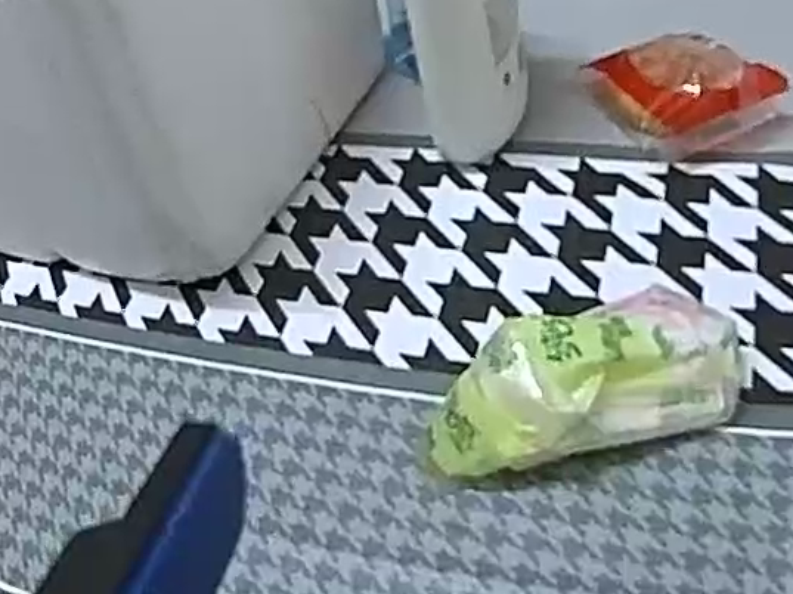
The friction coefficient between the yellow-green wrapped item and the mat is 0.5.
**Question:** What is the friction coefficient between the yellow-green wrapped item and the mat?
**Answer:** 0.5

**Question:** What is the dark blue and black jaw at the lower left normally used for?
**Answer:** Gripping objects

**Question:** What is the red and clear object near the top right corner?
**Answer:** A packaged snack

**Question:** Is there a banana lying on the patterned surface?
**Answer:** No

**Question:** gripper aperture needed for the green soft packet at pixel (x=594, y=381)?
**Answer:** Roughly 41 millimeters.

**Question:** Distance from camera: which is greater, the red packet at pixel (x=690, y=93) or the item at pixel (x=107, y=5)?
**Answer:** The red packet.

